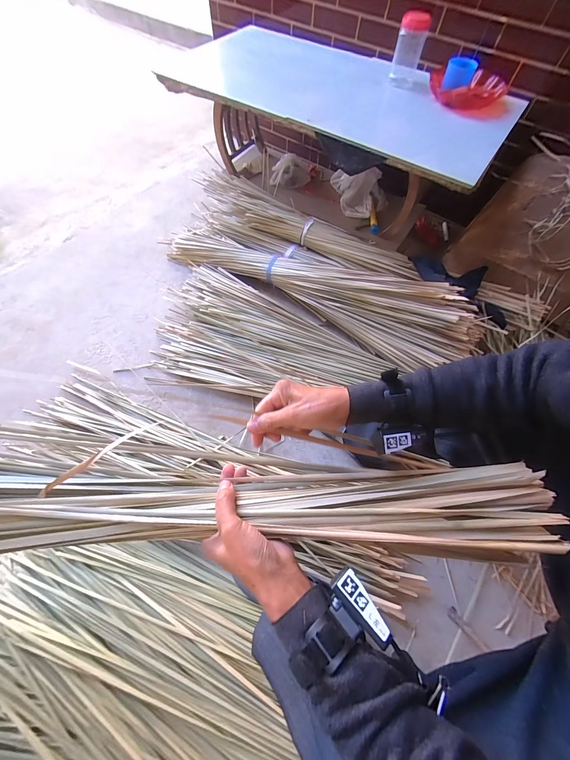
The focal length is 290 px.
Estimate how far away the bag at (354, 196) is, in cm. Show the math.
Edges: (331, 175), (386, 205)
Physical span ~ 26.2 cm
Span in the image = sqrt((386 - 331)**2 + (205 - 175)**2) = 63 px
Depth = focal length * physical span / span in the image = 290 * 26.2 / 63 = 120.6 cm
